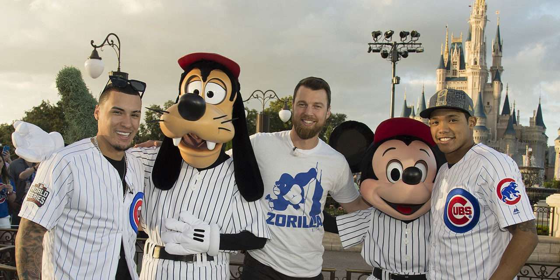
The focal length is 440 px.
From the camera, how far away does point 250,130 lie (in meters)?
47.7

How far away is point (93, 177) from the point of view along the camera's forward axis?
2.78m

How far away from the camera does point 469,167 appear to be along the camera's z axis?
3139 mm

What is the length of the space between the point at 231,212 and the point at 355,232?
122 centimetres

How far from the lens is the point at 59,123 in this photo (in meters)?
35.5

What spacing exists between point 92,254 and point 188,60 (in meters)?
1.56

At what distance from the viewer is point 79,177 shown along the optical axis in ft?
8.93

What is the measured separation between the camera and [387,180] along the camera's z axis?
375 cm

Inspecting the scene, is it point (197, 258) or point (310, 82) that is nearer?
point (197, 258)

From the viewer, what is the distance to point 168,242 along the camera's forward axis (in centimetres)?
307

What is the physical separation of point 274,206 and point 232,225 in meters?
0.42

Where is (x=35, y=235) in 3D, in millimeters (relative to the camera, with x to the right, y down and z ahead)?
(-1431, 559, 2594)

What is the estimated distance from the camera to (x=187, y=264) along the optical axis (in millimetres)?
3107

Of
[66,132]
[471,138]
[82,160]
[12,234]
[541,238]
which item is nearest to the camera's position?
[82,160]

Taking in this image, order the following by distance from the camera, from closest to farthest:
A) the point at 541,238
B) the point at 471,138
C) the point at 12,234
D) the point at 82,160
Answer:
1. the point at 82,160
2. the point at 471,138
3. the point at 12,234
4. the point at 541,238

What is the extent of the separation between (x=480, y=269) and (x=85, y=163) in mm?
2695

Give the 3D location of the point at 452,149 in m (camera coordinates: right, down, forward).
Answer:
(1.27, 0.07, 3.28)

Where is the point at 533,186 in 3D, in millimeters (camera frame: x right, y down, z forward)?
(21183, 3856, 37062)

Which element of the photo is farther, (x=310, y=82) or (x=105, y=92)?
(x=310, y=82)

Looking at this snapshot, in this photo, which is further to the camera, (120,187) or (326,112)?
(326,112)

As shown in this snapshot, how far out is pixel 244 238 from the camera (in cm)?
328

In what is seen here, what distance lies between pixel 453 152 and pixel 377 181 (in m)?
0.67

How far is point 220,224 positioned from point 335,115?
195ft
